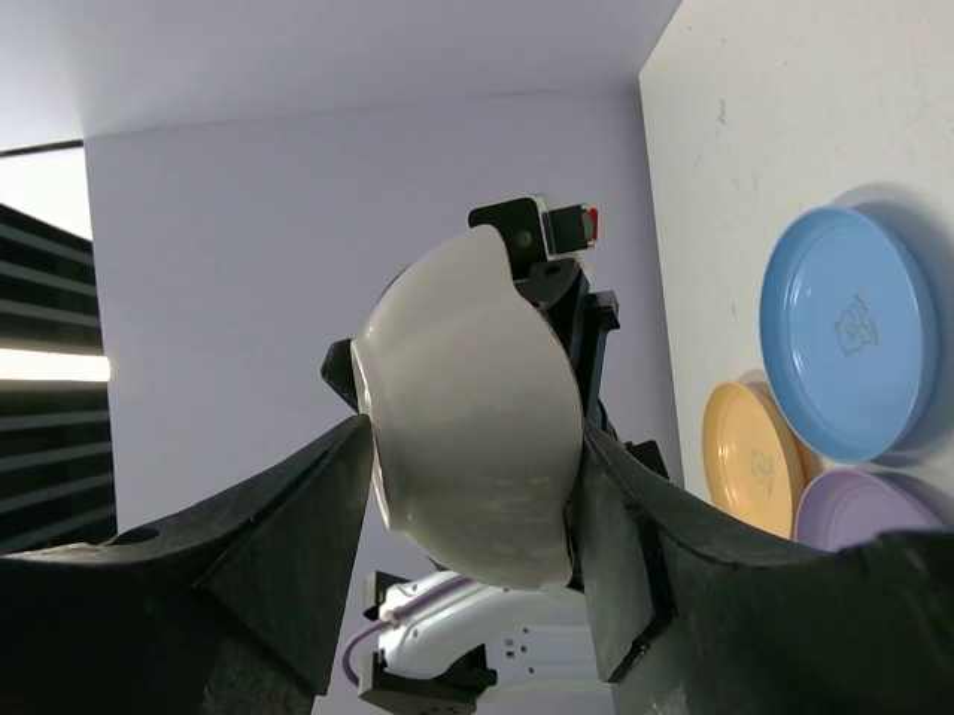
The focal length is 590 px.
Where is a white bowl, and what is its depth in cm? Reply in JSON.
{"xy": [468, 393], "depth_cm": 12.9}
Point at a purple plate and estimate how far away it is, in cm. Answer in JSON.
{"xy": [850, 505], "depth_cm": 47.2}
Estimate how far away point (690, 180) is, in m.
0.748
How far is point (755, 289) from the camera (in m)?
0.614
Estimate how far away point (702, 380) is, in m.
0.776
